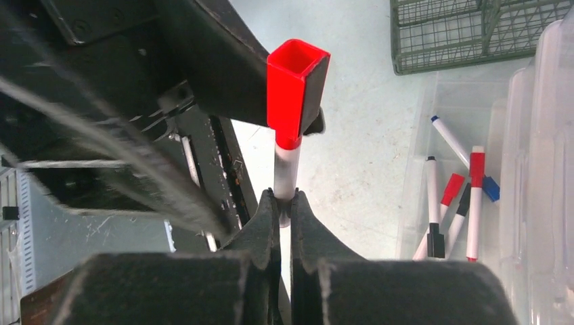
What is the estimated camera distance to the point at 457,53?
1.090 feet

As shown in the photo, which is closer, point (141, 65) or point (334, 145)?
point (141, 65)

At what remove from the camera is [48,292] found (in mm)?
531

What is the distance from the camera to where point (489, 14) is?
322mm

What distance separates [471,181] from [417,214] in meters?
0.066

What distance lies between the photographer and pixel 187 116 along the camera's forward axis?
0.476 metres

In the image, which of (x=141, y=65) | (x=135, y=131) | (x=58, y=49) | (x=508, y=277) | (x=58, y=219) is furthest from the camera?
(x=58, y=219)

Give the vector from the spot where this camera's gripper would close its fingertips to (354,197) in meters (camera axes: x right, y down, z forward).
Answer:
(0.080, 0.025, 0.202)

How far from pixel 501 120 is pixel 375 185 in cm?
14.7

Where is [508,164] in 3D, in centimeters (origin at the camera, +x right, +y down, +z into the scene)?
(18.0, 0.2, 23.7)

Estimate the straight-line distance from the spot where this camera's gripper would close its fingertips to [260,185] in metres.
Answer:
0.259

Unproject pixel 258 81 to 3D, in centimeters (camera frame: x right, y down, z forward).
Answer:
(-1.3, -3.3, 11.9)

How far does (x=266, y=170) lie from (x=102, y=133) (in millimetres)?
326

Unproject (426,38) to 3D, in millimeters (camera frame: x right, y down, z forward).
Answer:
(165, -149, 348)

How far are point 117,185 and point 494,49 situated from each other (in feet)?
1.254

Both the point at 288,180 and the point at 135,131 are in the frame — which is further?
the point at 288,180

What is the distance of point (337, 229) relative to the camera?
1.161ft

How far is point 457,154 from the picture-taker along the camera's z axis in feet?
1.017

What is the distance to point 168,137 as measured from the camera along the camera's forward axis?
0.483 metres

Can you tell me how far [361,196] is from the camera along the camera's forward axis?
0.349m

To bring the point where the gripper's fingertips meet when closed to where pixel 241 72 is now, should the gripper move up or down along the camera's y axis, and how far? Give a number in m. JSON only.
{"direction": "up", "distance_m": 0.055}

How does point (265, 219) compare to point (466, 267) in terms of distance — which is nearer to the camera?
point (466, 267)

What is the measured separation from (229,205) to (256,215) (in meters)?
0.320

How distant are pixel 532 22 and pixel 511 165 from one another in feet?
0.610

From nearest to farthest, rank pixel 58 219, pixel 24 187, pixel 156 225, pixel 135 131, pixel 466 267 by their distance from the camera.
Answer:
1. pixel 466 267
2. pixel 135 131
3. pixel 156 225
4. pixel 58 219
5. pixel 24 187

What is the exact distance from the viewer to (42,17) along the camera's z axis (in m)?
0.110

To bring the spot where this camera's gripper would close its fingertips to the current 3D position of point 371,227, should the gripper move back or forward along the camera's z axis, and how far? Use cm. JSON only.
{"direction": "forward", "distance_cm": 18.9}
